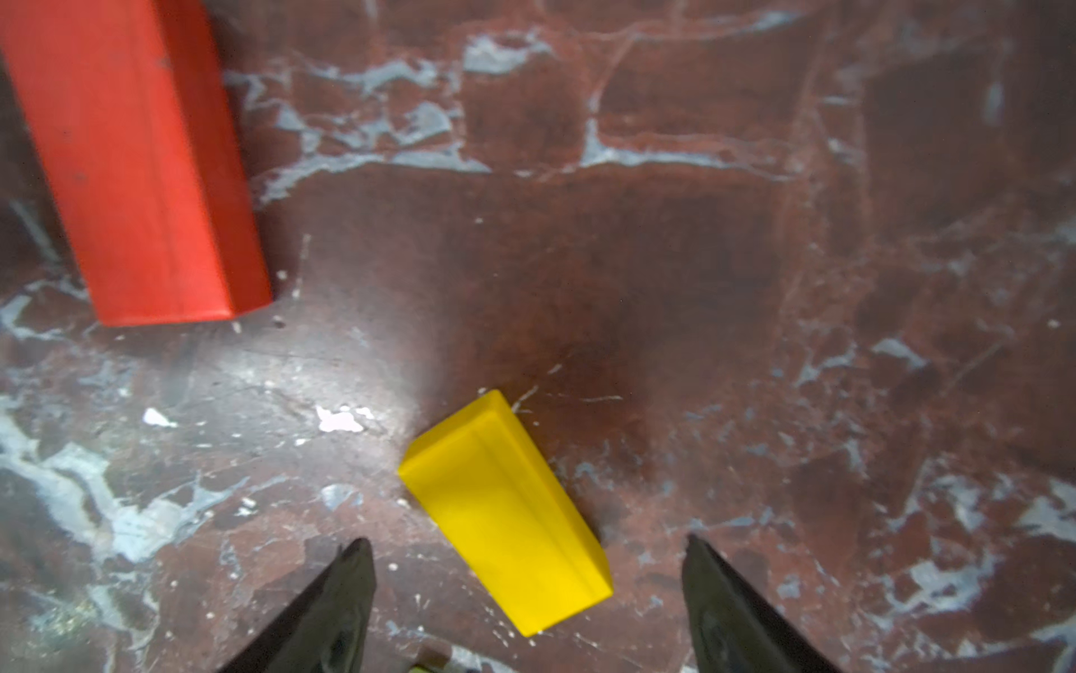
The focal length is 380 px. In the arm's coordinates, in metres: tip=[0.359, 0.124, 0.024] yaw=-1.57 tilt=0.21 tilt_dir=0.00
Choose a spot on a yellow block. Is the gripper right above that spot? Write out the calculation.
Yellow block: at (506, 512)
Spot straight below the gripper: (528, 546)
Gap right in the image ≈ -0.005 m
Gap up in the image ≈ 0.010 m
Image right, in the arm's axes = (cos(yaw), sin(yaw)) = (cos(-1.57), sin(-1.57)) = (0.001, -1.000)
Image up, in the arm's axes = (-sin(yaw), cos(yaw)) = (1.000, 0.001)
Move = gap right × image right + gap up × image up = -0.005 × (0.001, -1.000) + 0.010 × (1.000, 0.001) = (0.010, 0.005) m
Goal = tip + move = (0.359, 0.124) + (0.010, 0.005) = (0.369, 0.129) m
Distance to move = √(0.010² + 0.005²) = 0.011 m
Lined up (within 0.02 m)? 0.011 < 0.02, so yes
